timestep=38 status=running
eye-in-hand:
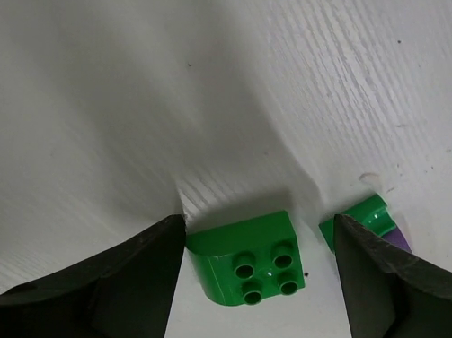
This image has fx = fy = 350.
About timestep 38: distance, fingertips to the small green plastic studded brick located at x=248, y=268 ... 0.020m.
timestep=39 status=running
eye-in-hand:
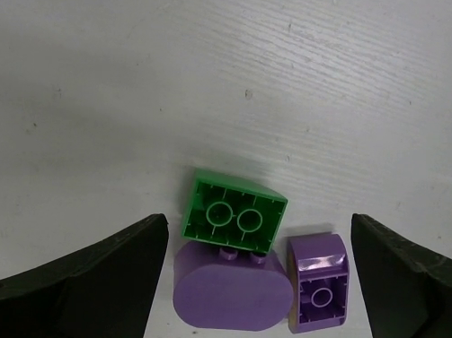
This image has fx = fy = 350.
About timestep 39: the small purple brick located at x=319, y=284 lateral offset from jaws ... Right 0.034m.
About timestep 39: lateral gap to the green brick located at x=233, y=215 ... Left 0.013m.
